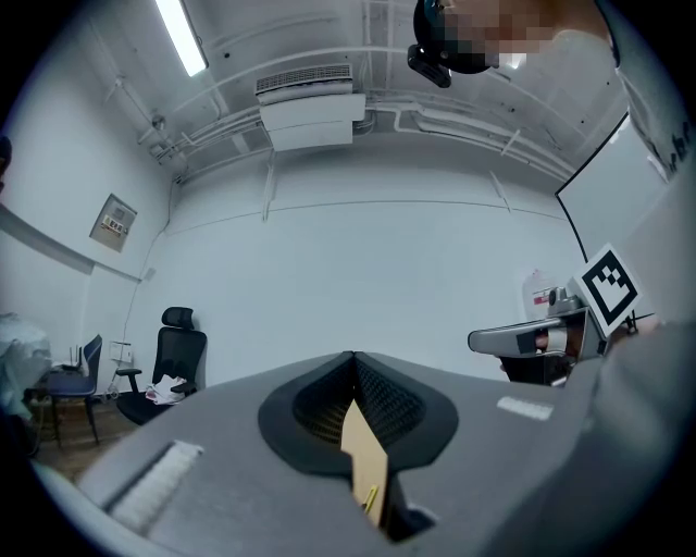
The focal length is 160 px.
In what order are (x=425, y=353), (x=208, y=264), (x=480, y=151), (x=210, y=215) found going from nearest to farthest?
(x=425, y=353) < (x=208, y=264) < (x=210, y=215) < (x=480, y=151)

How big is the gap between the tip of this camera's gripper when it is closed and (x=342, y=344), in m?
0.97

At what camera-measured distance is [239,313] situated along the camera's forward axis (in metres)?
1.07

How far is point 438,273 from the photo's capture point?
3.702 ft

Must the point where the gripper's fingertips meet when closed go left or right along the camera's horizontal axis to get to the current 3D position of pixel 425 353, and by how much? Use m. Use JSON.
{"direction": "right", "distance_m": 0.489}

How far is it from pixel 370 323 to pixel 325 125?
5.685 ft

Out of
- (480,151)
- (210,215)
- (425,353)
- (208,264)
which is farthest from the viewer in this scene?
(480,151)

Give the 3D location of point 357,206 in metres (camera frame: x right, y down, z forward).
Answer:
(0.062, -0.598, 1.329)

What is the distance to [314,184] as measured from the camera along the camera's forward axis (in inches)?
56.47

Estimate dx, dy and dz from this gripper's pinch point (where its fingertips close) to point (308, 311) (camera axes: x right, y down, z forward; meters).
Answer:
(-0.288, 0.184, 0.961)

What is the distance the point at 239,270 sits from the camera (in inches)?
46.47

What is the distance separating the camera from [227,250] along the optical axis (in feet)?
4.08

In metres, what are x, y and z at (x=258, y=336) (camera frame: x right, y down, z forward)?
(-0.641, 0.423, 1.024)

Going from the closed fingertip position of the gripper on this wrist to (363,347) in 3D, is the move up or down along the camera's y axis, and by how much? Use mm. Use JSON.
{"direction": "down", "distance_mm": 399}

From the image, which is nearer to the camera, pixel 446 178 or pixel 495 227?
pixel 495 227

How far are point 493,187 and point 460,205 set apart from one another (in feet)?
2.40

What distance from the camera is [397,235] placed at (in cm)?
123.1

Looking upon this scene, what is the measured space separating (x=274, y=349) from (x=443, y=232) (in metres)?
1.56

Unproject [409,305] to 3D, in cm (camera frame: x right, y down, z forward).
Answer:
(40.2, 19.5, 106.6)

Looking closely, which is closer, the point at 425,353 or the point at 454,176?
the point at 425,353

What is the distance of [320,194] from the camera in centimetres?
138.8

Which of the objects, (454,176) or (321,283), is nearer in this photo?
(321,283)

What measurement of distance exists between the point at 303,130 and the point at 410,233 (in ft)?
4.49

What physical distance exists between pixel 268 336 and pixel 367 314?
69.4 centimetres

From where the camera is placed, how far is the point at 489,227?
1.25m

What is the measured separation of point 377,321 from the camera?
1.04 metres

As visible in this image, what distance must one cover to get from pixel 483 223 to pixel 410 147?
1237 mm
